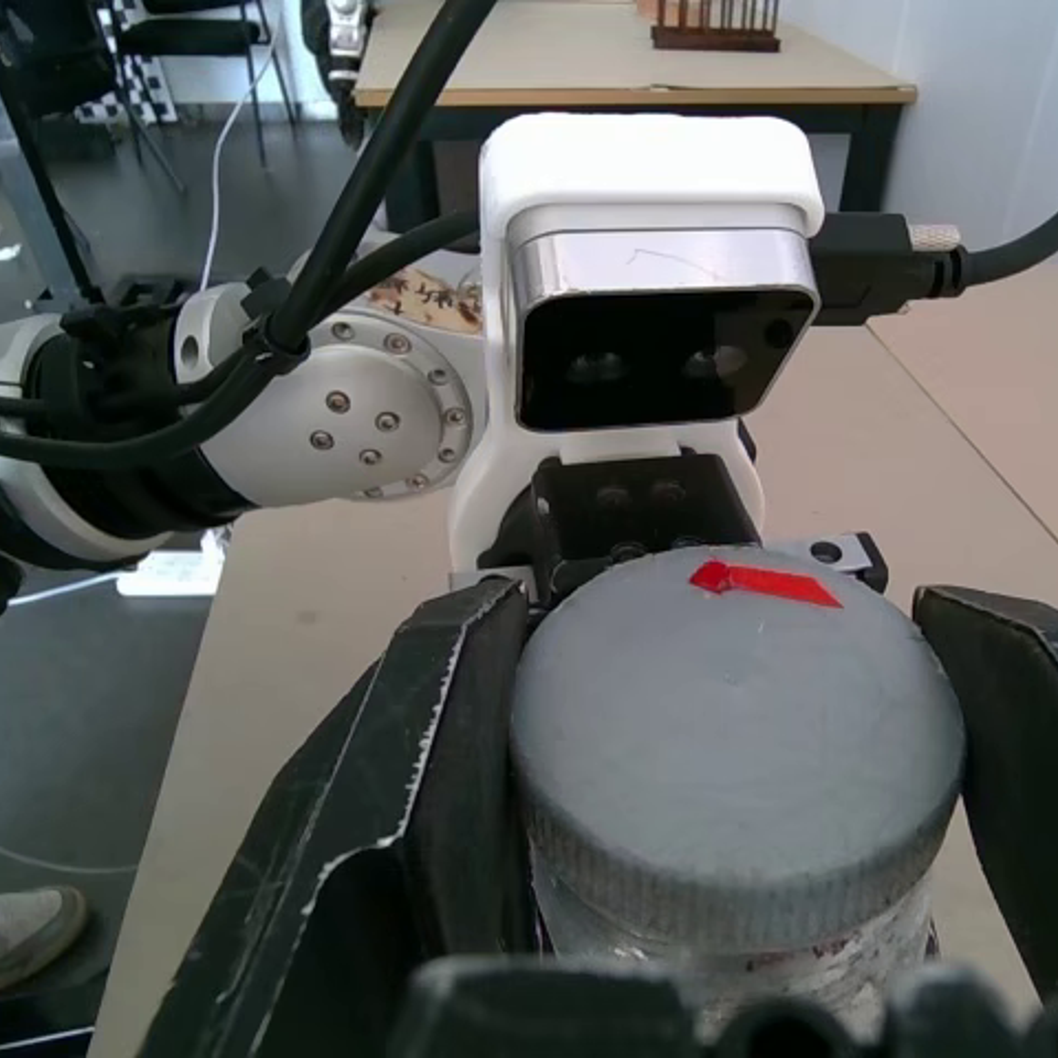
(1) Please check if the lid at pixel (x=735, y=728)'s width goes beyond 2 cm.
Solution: Yes
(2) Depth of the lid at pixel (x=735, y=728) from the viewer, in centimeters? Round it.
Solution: About 8 cm
